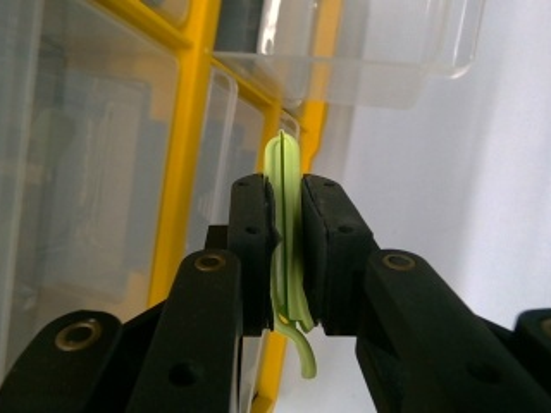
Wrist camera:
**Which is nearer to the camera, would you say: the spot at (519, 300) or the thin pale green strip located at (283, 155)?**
thin pale green strip located at (283, 155)

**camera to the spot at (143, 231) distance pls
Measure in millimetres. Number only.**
150

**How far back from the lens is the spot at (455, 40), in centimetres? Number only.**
13.5

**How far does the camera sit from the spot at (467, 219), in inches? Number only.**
12.2

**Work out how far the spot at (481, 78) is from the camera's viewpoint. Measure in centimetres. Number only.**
30.4

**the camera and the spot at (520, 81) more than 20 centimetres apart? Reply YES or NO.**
YES.

